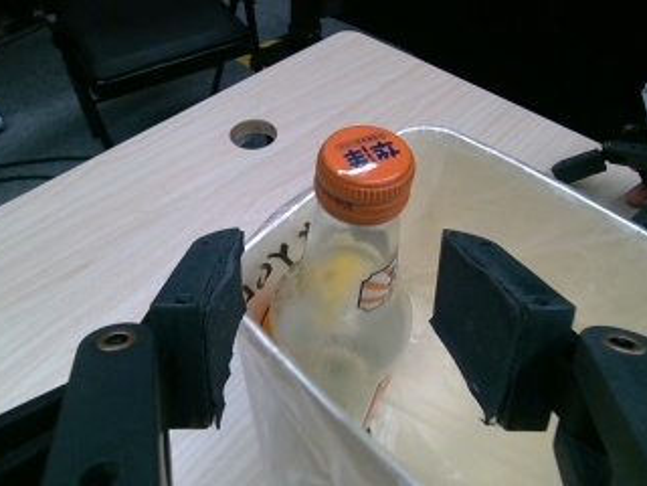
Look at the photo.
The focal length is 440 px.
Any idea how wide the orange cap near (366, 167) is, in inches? 1.0 inches
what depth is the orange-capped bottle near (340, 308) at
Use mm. 153 millimetres
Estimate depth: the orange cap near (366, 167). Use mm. 118 millimetres
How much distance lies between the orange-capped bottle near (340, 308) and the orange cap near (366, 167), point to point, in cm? 5.6 centimetres
